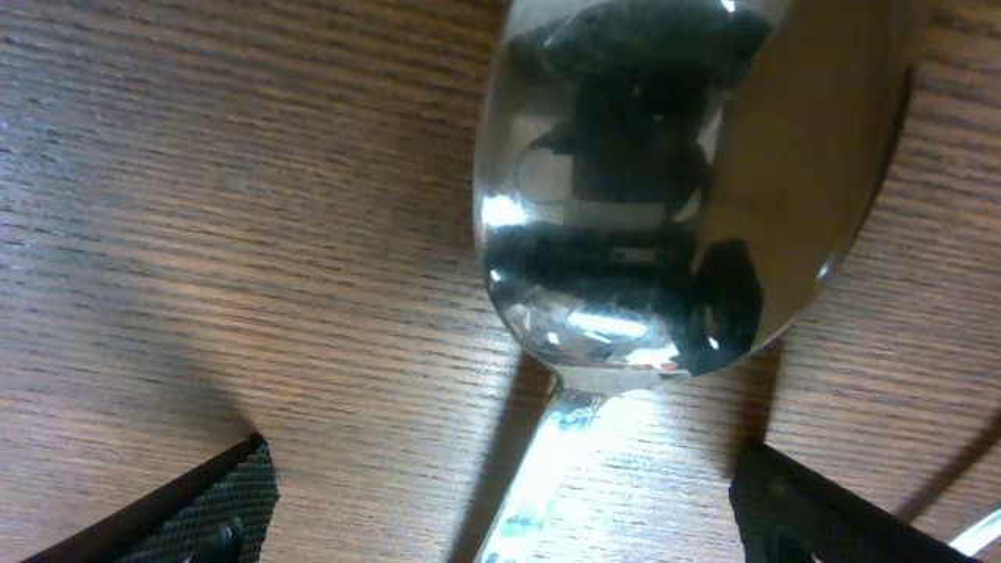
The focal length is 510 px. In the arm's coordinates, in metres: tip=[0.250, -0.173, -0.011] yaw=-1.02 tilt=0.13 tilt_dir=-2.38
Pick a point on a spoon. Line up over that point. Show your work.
Spoon: pixel (690, 125)
Spot straight below the gripper: (494, 461)
Error right in the picture ≈ 0.021 m
Error up in the picture ≈ 0.066 m
Picture right, in the arm's axes = (cos(yaw), sin(yaw)) = (cos(-1.02), sin(-1.02)) = (0.523, -0.852)
Picture up, in the arm's axes = (-sin(yaw), cos(yaw)) = (0.852, 0.523)
Move = error right · picture right + error up · picture up = 0.021 · (0.523, -0.852) + 0.066 · (0.852, 0.523) = (0.067, 0.017) m
Goal = tip + move = (0.250, -0.173) + (0.067, 0.017) = (0.317, -0.156) m
Length of the move = √(0.067² + 0.017²) = 0.069 m
Lined up to begin with (within 0.02 m)? 0.069 ≥ 0.02, so no
